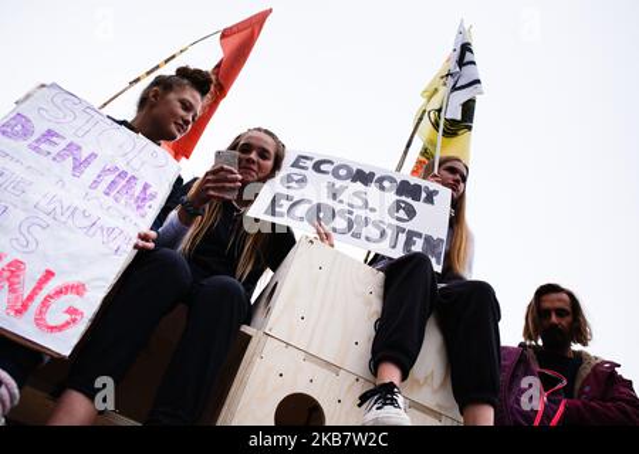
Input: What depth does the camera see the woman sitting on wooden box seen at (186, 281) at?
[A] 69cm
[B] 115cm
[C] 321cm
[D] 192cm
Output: [D]
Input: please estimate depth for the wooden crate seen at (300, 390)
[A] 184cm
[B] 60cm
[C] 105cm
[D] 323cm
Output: [A]
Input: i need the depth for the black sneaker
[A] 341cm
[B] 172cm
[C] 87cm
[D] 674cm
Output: [B]
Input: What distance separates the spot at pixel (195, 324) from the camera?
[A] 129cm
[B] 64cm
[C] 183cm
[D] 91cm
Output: [C]
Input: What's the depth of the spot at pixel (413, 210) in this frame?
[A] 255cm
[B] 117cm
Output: [A]
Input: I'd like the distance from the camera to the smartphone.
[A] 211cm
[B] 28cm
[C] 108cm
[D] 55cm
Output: [A]
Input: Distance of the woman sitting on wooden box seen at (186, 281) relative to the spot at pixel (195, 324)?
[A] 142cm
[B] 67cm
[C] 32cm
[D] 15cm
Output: [D]
